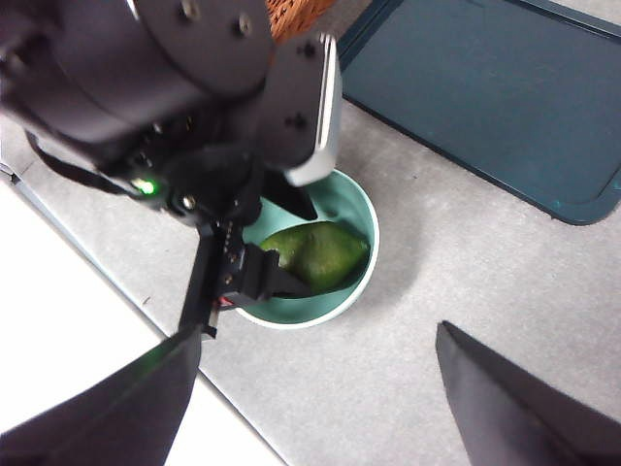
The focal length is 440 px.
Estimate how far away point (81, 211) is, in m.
0.426
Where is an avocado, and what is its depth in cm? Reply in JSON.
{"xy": [314, 254], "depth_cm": 29.7}
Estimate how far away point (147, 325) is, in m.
0.369
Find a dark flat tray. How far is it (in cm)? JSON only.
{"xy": [485, 96], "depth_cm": 36.0}
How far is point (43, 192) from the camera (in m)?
0.446
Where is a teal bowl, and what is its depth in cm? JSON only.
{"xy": [367, 219], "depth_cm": 30.5}
